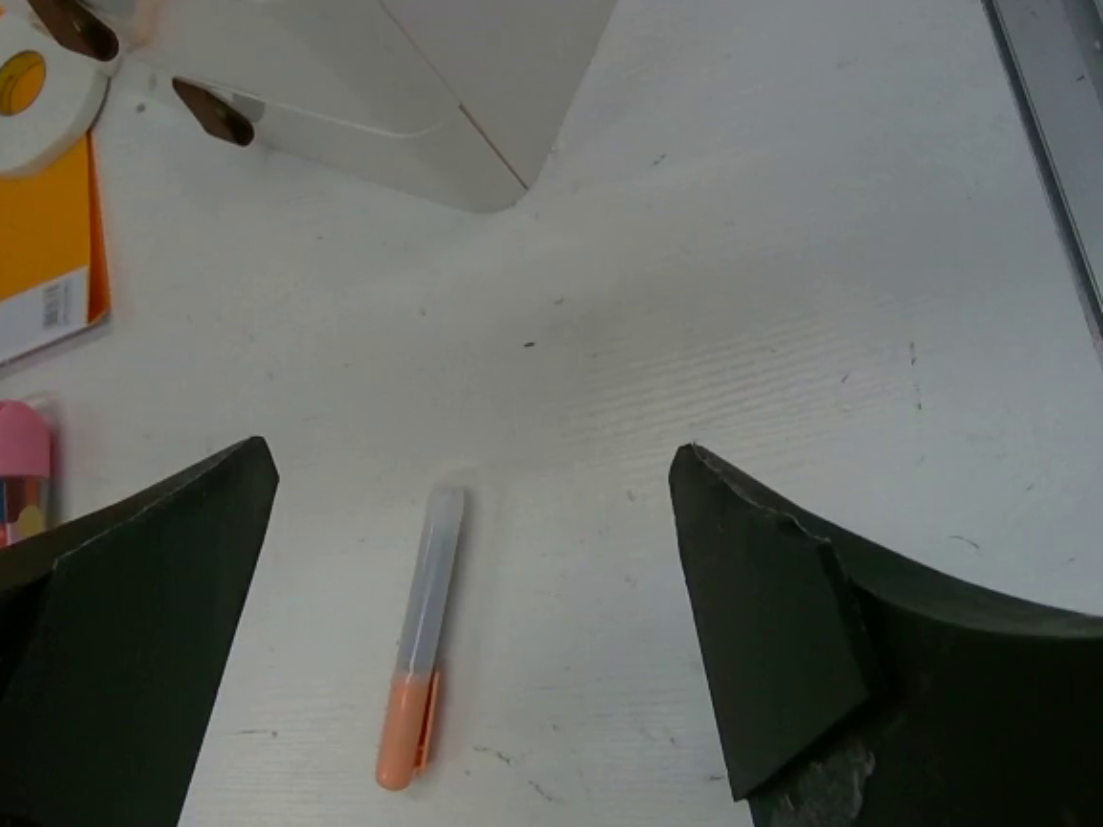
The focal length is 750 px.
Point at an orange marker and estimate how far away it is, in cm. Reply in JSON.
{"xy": [420, 646], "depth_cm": 29.3}
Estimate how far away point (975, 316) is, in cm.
25.7
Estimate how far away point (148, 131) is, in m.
0.40
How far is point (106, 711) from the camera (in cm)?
8.9
